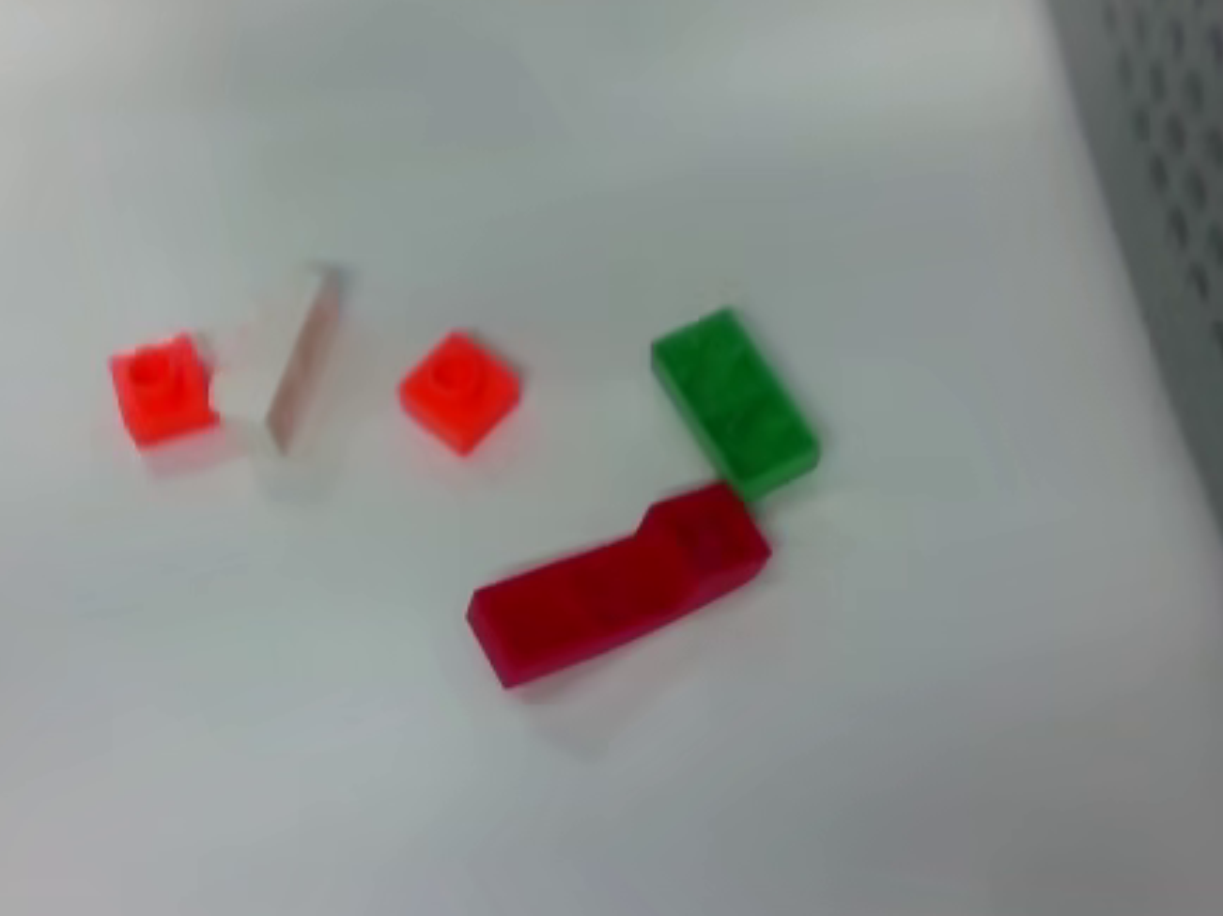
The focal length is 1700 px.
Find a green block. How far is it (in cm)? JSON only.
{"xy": [736, 398], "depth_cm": 28.8}
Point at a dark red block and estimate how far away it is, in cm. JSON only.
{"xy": [618, 582], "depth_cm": 27.6}
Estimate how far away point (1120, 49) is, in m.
0.26
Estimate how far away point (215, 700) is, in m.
0.28
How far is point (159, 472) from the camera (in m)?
0.31
